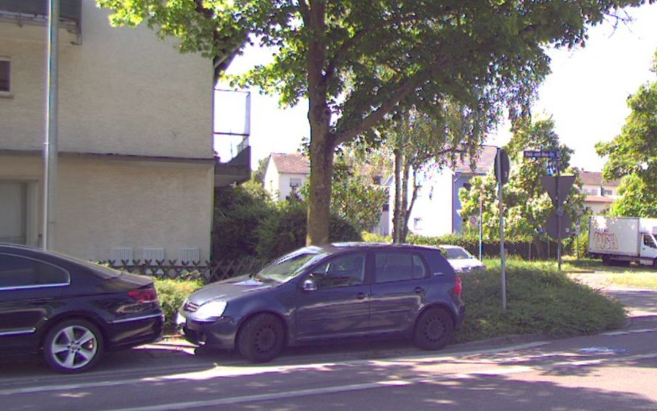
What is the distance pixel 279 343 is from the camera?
33.7ft

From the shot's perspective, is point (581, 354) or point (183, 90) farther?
point (183, 90)

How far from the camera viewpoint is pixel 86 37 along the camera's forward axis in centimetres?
1829

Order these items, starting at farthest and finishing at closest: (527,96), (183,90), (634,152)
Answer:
(634,152), (527,96), (183,90)

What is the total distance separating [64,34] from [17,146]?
2927 mm

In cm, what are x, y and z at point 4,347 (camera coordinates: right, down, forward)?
(-353, 152, 845)

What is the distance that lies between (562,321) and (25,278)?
8103 millimetres

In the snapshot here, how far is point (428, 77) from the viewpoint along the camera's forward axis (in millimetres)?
13862

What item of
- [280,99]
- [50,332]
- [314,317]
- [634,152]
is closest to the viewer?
[50,332]

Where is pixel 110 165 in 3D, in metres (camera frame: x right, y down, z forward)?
(-5.21, -0.91, 18.34)

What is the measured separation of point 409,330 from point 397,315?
1.25ft

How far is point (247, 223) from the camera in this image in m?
18.8

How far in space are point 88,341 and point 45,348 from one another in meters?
0.46

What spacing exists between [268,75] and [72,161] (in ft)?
17.9

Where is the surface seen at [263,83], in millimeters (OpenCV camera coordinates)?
(-1374, -2568, 16126)

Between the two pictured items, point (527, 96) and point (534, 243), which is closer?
point (527, 96)

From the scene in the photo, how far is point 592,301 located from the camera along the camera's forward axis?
12.9m

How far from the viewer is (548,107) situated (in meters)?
46.2

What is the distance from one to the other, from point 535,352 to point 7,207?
43.5ft

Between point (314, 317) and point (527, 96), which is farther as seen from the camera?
point (527, 96)

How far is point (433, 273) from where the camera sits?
10501 mm

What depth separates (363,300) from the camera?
9835 mm

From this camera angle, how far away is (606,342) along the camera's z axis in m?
10.0
